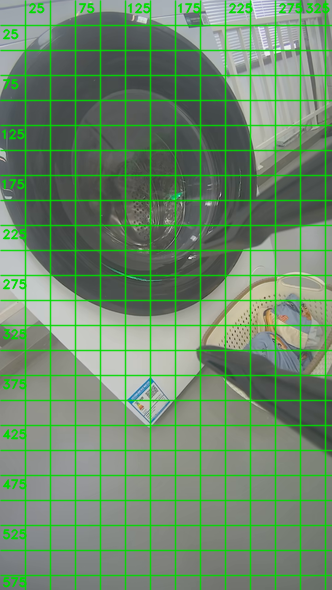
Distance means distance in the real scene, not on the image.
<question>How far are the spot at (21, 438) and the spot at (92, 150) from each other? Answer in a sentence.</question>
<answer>It comes to 0.842 m.</answer>
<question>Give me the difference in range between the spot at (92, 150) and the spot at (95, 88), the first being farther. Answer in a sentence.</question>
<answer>That's about 0.048 m.</answer>
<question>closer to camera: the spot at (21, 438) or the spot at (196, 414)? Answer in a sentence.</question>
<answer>The spot at (196, 414) is nearer the lens.</answer>
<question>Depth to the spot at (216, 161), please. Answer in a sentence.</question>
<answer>It's 0.472 m away.</answer>
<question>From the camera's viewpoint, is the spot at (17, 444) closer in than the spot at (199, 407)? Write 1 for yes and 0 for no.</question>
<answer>0</answer>
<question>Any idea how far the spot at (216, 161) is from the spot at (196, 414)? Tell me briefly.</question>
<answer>Approximately 0.557 m.</answer>
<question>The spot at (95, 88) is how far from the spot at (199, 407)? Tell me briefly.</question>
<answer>Straight line: 0.630 m.</answer>
